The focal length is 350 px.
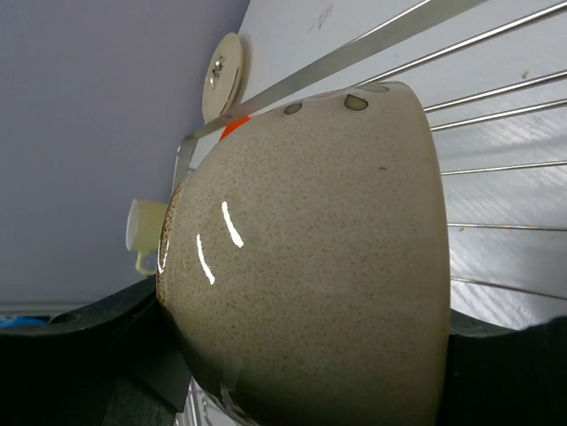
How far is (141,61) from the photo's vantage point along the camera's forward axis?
0.605m

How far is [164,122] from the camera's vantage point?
27.12 inches

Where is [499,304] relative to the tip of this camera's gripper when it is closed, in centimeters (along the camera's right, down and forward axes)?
(11.9, 3.3, 3.9)

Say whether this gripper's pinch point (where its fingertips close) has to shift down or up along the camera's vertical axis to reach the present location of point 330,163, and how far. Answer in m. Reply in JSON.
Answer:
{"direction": "up", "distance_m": 0.027}

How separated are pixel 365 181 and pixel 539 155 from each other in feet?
0.558

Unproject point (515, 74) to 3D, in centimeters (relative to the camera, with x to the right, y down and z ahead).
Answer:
(13.0, -7.8, 19.9)

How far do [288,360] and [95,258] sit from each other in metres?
0.918

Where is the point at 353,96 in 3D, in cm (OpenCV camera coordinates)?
(1.4, -2.6, 7.9)

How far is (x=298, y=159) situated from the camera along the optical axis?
70 mm

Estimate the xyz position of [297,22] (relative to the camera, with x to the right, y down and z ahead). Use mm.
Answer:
(8, -230, 423)

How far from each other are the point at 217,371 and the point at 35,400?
37 mm

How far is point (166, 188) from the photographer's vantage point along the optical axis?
790mm

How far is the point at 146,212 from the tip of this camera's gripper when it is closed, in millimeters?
430

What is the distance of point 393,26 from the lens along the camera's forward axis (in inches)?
11.26

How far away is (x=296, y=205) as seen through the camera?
6.5 cm

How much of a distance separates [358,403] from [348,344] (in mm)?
11

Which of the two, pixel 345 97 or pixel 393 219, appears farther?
pixel 345 97

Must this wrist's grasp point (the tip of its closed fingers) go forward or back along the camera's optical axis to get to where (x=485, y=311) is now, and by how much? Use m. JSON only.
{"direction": "forward", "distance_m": 0.045}

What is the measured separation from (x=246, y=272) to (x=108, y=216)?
32.30 inches

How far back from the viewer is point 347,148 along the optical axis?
67 mm

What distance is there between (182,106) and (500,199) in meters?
0.622

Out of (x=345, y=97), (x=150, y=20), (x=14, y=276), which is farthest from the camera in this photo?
(x=14, y=276)

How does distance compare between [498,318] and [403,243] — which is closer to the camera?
[403,243]

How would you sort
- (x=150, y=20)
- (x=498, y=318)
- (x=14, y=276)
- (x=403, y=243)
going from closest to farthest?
1. (x=403, y=243)
2. (x=498, y=318)
3. (x=150, y=20)
4. (x=14, y=276)

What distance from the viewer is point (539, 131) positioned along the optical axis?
0.184 meters

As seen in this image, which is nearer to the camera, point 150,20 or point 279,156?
point 279,156

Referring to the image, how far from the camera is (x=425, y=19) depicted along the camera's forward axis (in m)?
0.259
